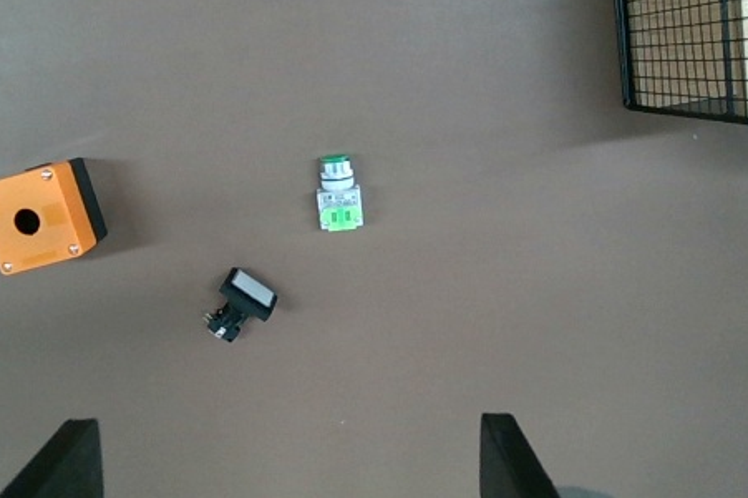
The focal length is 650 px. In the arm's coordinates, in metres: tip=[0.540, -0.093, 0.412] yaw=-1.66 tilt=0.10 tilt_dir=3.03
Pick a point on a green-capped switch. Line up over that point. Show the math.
Green-capped switch: pixel (339, 198)
Spot straight below the gripper: (324, 173)
Offset right in the image ~ 0.012 m
Offset up in the image ~ -0.022 m
Image right, in the arm's axes = (cos(yaw), sin(yaw)) = (cos(-1.66), sin(-1.66)) = (-0.089, -0.996)
Image up, in the arm's axes = (-sin(yaw), cos(yaw)) = (0.996, -0.089)
Move = offset right * image right + offset up * image up = 0.012 * (-0.089, -0.996) + (-0.022) * (0.996, -0.089) = (-0.023, -0.010) m
Target = tip + move = (0.540, -0.093) + (-0.023, -0.010) = (0.517, -0.103) m
Length of the move = sqrt((-0.023)**2 + (-0.010)**2) = 0.025 m
Lined up already (within 0.02 m)? 0.025 >= 0.02, so no
